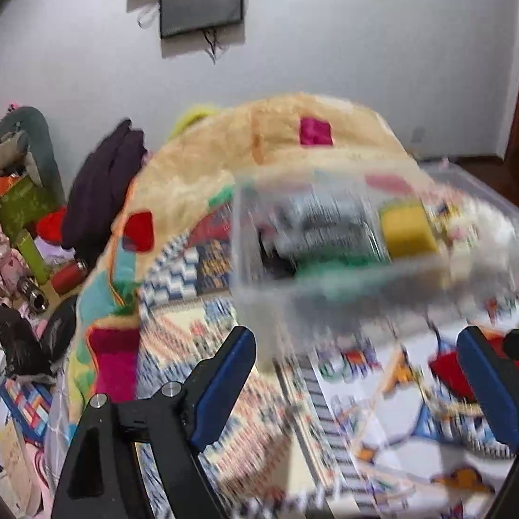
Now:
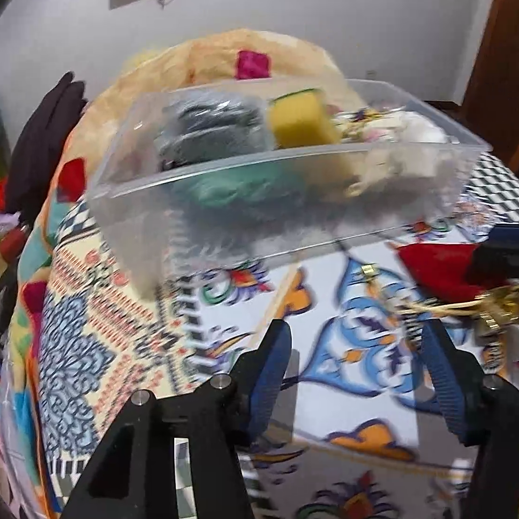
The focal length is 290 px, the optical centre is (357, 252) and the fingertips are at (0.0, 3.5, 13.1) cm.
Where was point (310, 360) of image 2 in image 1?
[416, 423]
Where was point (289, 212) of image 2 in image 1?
[389, 299]
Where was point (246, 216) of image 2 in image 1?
[355, 306]
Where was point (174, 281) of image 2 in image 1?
[290, 357]
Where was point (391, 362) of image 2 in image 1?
[476, 422]
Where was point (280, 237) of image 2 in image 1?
[381, 320]
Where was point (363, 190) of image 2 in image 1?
[452, 282]
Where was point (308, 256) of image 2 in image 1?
[405, 335]
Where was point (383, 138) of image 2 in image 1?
[467, 236]
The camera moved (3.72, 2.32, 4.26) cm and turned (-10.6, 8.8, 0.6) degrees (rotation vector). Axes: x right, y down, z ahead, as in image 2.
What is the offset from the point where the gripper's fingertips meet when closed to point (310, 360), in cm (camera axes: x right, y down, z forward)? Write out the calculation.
Same point in image 1: (416, 423)
Lens distortion: too large to triangulate
Depth ~ 14.1 cm
Right of the camera ~ -2.4 cm
Down from the camera ~ 5.6 cm
Offset = (right, down, depth) - fingertips = (-2.4, 5.6, 14.1) - (0.0, 3.5, 13.1) = (-2.4, 2.1, 1.0) cm
Would closing now pinch that exact spot? no
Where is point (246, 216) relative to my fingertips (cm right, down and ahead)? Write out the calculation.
Same point in image 1: (355, 306)
Lens distortion: too large to triangulate
Depth ~ 14.5 cm
Right of the camera ~ -5.9 cm
Down from the camera ~ -1.9 cm
Offset = (right, down, depth) - fingertips = (-5.9, -1.9, 14.5) - (0.0, 3.5, 13.1) = (-5.9, -5.4, 1.4) cm
Would closing now pinch that exact spot? no
